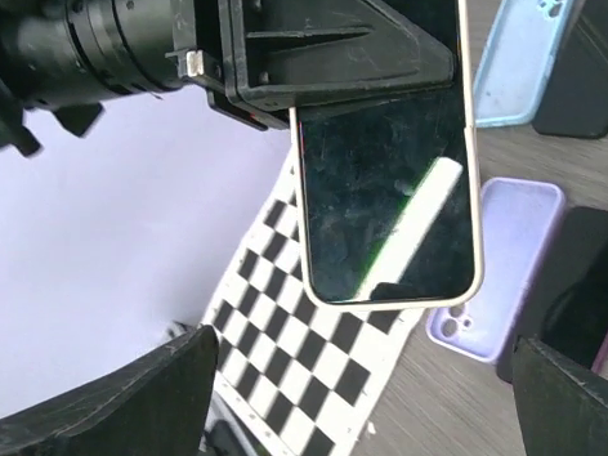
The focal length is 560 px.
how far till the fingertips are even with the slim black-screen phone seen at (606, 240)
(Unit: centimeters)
19.7
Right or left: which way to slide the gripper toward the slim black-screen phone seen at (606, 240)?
right
